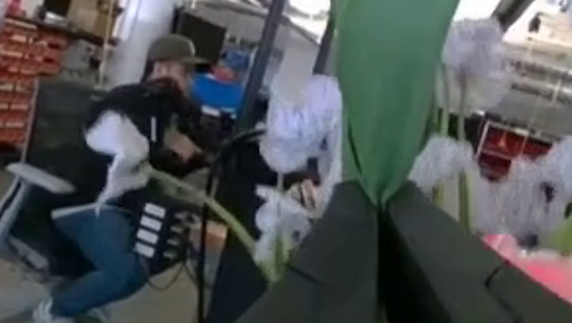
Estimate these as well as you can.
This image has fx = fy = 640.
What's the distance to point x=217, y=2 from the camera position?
17.2 feet.

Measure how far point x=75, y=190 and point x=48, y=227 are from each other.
0.6 feet.

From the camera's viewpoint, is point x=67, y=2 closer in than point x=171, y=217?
No.

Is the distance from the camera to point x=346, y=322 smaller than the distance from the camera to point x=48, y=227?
Yes.

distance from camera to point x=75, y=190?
7.9 feet.

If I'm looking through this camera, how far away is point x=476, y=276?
0.2 feet.

